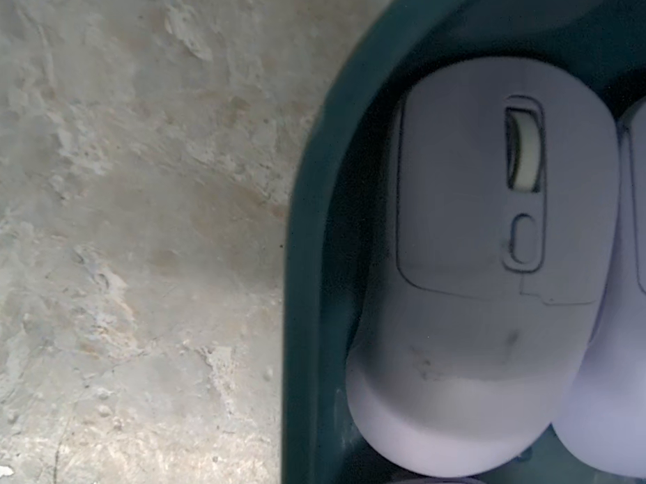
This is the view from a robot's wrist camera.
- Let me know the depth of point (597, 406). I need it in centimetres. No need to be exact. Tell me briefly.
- Looking through the camera, point (597, 406) is about 12 cm away.
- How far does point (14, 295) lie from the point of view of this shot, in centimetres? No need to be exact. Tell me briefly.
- The estimated depth of point (14, 295) from the camera is 13 cm.
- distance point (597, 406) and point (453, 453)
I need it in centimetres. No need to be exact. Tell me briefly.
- From point (597, 406) to point (453, 453) it is 4 cm.
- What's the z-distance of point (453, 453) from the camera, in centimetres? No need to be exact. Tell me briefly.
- The range from the camera to point (453, 453) is 12 cm.
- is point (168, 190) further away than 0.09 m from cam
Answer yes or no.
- Yes.
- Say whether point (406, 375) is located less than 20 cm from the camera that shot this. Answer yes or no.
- Yes.
